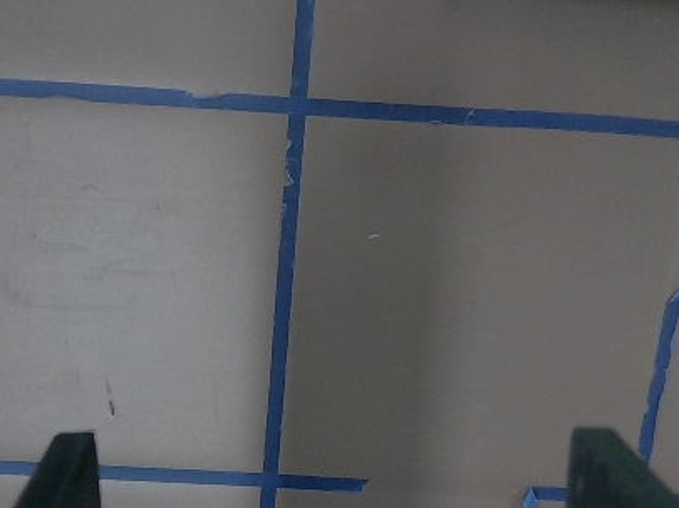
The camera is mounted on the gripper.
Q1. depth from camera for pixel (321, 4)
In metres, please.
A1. 0.437 m

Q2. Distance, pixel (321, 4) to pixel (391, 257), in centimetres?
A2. 15.1 cm

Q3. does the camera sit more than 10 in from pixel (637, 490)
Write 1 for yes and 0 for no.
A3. 0

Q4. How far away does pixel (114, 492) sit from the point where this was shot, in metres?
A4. 0.490 m

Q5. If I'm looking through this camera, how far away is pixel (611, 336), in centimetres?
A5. 49.8 cm

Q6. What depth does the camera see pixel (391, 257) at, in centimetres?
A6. 47.3 cm

